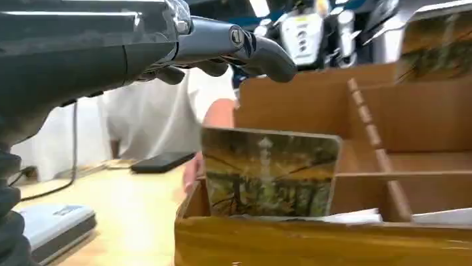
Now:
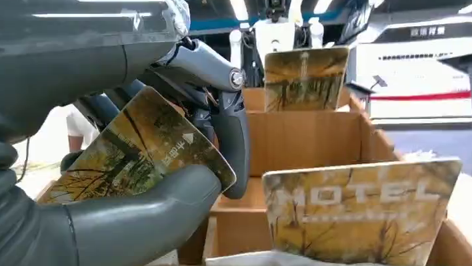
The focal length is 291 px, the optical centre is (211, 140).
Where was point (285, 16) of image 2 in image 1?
[311, 6]
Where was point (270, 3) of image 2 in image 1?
out of view
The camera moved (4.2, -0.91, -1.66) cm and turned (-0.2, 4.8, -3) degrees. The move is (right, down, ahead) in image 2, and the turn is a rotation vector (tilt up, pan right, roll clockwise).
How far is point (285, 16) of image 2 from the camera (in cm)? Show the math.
Same point in image 1: (311, 6)
Lens distortion: small
With the camera's turn undone = (311, 6) rotated by (0.2, -4.8, 3) degrees = (291, 13)
Disparity in x = 291 − 285 = 6 px, too small to triangulate
Depth by eye ≈ 197.6 cm
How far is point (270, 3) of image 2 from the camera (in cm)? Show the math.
Same point in image 1: out of view, so can't triangulate
Depth by eye ≈ 203.0 cm
